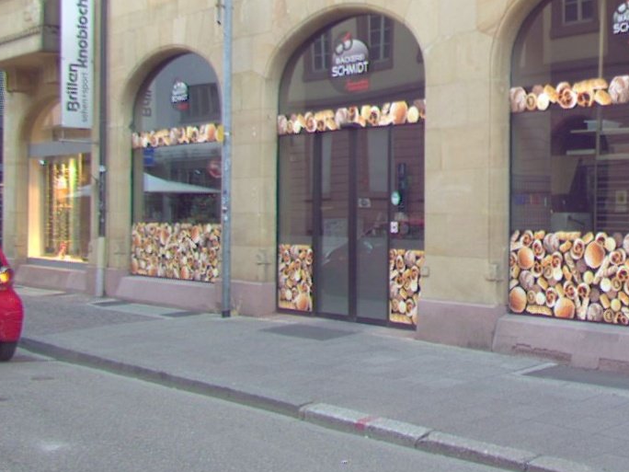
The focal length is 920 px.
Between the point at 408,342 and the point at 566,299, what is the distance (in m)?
1.89

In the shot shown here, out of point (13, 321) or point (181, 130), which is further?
point (181, 130)

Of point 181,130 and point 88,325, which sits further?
point 181,130

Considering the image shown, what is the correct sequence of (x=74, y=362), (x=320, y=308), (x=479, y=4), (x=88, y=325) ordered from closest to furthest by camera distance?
1. (x=479, y=4)
2. (x=74, y=362)
3. (x=320, y=308)
4. (x=88, y=325)

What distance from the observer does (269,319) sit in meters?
12.1

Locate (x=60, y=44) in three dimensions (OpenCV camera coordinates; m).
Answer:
(-3.94, -2.99, 15.83)

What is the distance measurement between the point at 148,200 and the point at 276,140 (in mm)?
4280

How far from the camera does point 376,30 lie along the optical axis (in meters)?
12.1

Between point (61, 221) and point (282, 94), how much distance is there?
24.3 feet

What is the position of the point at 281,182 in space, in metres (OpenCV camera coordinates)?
(-0.38, -0.68, 12.24)

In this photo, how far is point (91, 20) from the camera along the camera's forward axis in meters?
16.1

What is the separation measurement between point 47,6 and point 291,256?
6.75 metres

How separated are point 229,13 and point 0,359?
4874 millimetres

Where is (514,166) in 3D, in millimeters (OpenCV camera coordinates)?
(1972, -660, 8909)

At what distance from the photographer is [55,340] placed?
11.5 m

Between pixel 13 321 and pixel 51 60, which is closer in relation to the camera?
pixel 13 321

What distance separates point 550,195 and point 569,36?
3.38 meters

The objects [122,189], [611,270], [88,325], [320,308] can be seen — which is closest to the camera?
[611,270]

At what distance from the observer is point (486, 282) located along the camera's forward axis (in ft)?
29.5

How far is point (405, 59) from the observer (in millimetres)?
14072

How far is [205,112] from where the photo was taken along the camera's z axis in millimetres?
16959

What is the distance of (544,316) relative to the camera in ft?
28.2

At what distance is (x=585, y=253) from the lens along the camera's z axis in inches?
320
